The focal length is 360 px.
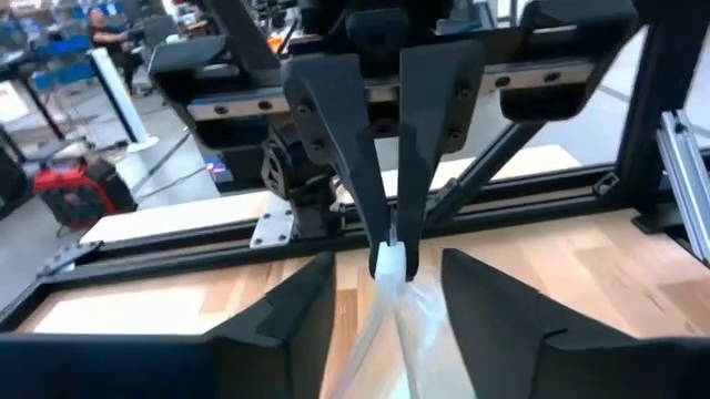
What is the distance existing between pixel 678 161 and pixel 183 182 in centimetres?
270.3

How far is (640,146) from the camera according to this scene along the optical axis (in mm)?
360

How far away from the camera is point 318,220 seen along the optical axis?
1.349 ft

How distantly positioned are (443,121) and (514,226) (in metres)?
0.331

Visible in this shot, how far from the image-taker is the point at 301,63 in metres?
0.129

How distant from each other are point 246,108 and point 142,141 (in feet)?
12.386

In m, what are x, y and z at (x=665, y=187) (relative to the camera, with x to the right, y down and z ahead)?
(0.327, -0.015, 0.378)

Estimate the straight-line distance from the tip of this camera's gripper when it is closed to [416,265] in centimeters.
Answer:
1.3

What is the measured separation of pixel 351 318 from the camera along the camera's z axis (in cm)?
34.6

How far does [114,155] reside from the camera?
3264 mm

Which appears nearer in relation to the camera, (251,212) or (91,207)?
(251,212)

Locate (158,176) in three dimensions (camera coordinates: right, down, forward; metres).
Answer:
(-1.518, -0.194, 2.721)

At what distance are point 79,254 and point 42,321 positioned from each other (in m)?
0.098

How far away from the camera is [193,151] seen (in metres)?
3.048

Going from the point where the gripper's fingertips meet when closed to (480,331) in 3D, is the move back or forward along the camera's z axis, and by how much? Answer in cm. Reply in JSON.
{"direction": "back", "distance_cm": 2.8}

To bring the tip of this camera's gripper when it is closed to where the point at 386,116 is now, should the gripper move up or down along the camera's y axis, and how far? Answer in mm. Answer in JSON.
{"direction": "up", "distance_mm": 57}

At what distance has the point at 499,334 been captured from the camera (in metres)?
0.074

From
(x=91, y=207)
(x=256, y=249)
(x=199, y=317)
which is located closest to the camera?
(x=199, y=317)

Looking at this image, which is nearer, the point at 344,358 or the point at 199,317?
the point at 344,358

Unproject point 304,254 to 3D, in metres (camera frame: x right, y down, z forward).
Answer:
(-0.064, 0.063, 0.432)

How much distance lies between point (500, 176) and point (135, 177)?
118.74 inches

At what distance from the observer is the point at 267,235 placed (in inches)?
17.51

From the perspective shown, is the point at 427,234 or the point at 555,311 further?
the point at 427,234

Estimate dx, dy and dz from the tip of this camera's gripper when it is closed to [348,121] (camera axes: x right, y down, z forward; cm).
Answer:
(-1.3, -4.8, 1.9)

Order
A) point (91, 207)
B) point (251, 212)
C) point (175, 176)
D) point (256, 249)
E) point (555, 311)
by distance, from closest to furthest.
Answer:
1. point (555, 311)
2. point (256, 249)
3. point (251, 212)
4. point (91, 207)
5. point (175, 176)

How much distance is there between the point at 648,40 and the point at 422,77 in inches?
12.70

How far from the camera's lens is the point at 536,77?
0.484 feet
